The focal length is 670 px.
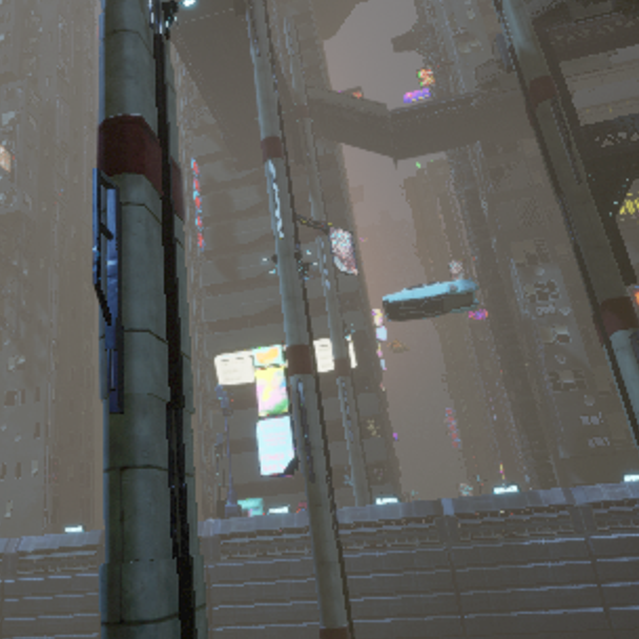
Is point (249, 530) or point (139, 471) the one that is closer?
point (139, 471)

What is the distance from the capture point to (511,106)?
153 ft

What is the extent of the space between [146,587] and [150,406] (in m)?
2.19

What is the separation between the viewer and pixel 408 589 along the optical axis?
3451cm

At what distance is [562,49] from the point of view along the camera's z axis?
99.2 feet

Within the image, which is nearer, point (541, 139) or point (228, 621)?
point (541, 139)

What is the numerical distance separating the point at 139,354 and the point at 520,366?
4280 centimetres

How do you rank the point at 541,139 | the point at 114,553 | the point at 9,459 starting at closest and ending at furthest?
the point at 114,553
the point at 541,139
the point at 9,459

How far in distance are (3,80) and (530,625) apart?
66.1 metres

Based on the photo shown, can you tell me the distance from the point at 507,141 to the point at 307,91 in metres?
15.1

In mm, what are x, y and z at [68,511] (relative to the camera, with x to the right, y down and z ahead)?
(-22284, 16583, 58644)

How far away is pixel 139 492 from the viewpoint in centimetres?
870

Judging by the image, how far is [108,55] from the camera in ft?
34.9

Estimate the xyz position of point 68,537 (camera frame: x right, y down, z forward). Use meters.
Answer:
(-14.50, 12.20, 38.30)

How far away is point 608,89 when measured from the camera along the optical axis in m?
50.1

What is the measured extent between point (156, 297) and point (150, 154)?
2.45 metres

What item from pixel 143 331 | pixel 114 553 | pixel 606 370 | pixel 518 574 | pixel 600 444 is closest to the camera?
pixel 114 553

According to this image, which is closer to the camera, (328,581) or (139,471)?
(139,471)

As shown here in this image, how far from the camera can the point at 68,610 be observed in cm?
3636

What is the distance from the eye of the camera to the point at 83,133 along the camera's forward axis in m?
69.9

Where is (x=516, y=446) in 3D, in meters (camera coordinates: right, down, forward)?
(16.61, 10.64, 64.87)

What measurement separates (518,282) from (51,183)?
139 ft

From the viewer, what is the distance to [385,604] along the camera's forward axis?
34.5 metres
